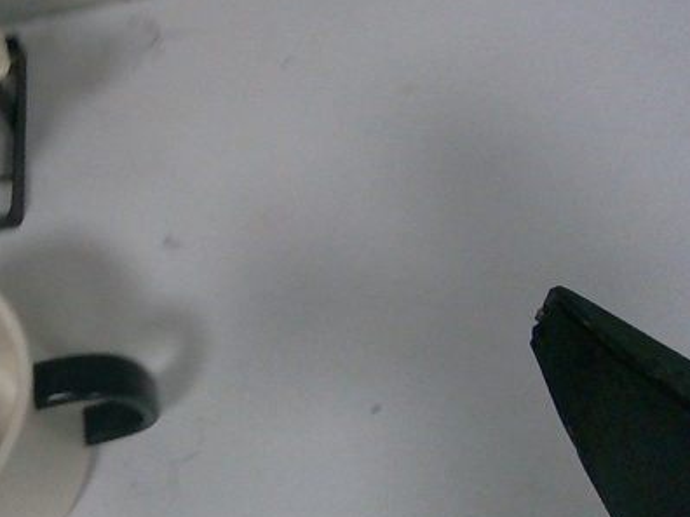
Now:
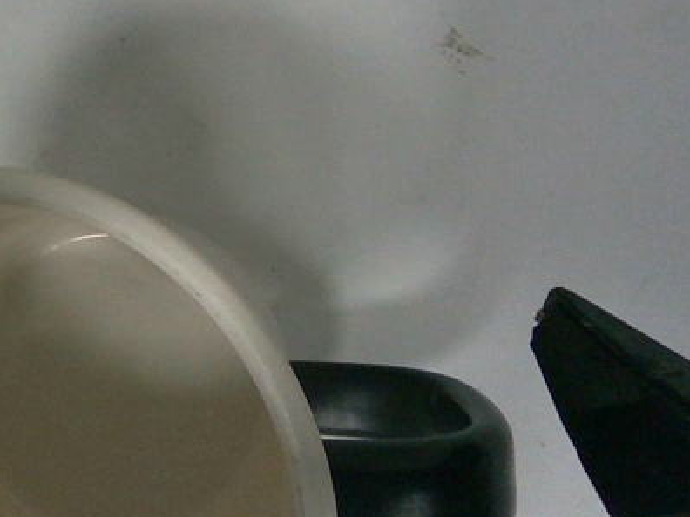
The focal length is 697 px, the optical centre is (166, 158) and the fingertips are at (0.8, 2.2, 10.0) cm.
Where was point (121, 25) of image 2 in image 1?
[2, 262]
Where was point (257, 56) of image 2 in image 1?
[72, 266]
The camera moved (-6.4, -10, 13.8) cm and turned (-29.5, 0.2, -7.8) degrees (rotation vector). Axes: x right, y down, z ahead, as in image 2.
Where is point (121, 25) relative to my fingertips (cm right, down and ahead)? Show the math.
Match in image 1: (2, 262)
Lens distortion: small
Corrected for the turn = (2, 262) rotated by (29.5, -0.2, 7.8) degrees = (1, -135)
Disparity in y = -135 - 25 = -160 px
Pixels from centre = -135 - 158 = -293 px
Depth = (focal length * move down - pixels from centre * move ahead) / disparity = (697 * (-10) - (-293) * 13.8) / (-160) = (-6970 - (-4043.4)) / (-160) = -2926.6 / (-160) = 18.3 cm
Right of the camera = (x - centre x) * depth / focal length = (121 - 166) * 18.3 / 697 = -1.2 cm
Down from the camera = (y - centre y) * depth / focal length = (25 - 158) * 18.3 / 697 = -3.5 cm
Offset = (right, down, depth) - fingertips = (-1.2, -3.5, 18.3) - (0.8, 2.2, 10.0) = (-2.0, -5.7, 8.3) cm
Between the fingers? no
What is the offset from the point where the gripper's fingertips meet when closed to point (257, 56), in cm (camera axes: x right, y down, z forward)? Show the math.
Match in image 1: (72, 266)
Lens distortion: small
Corrected for the turn = (72, 266) rotated by (29.5, -0.2, 7.8) degrees = (75, -120)
Disparity in x = 75 - 257 = -182 px
Pixels from centre = 75 - 166 = -91 px
Depth = (focal length * move right - pixels from centre * move ahead) / disparity = (697 * (-6.4) - (-91) * 13.8) / (-182) = (-4460.8 - (-1255.8)) / (-182) = -3205 / (-182) = 17.6 cm
Right of the camera = (x - centre x) * depth / focal length = (257 - 166) * 17.6 / 697 = 2.3 cm
Down from the camera = (y - centre y) * depth / focal length = (56 - 158) * 17.6 / 697 = -2.6 cm
Offset = (right, down, depth) - fingertips = (2.3, -2.6, 17.6) - (0.8, 2.2, 10.0) = (1.5, -4.8, 7.6) cm
Between the fingers? no
